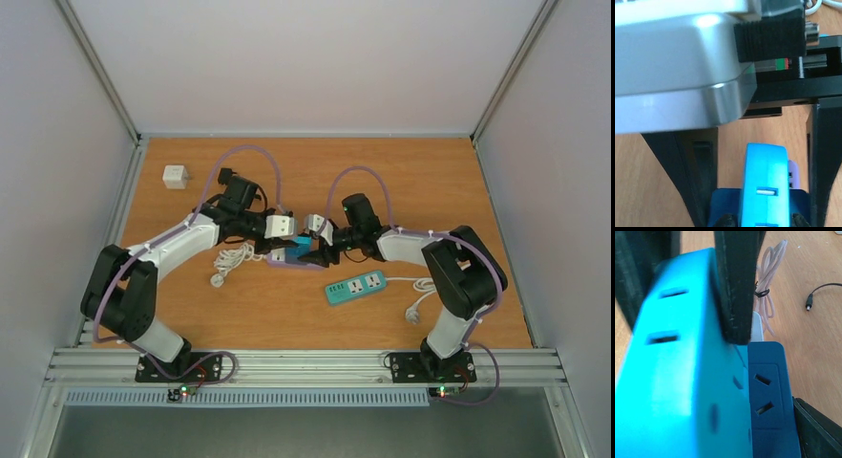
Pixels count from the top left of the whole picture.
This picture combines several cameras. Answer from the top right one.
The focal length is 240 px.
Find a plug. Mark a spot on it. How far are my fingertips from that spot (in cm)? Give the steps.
Where the fingertips would meet: pixel (762, 226), depth ~ 9.5 cm
Plug: pixel (763, 181), depth ~ 8.9 cm
Ahead = object depth - fingertip depth = 8.9 - 9.5 = -0.6 cm
Right of the fingertips ~ 0.0 cm
Down from the fingertips ~ -1.9 cm
Distance = sqrt(ahead**2 + right**2 + down**2) = sqrt((-0.6)**2 + 0.0**2 + (-1.9)**2) = 2.0 cm
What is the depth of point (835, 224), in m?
0.213
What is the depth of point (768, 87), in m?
0.108
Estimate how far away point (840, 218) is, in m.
0.214
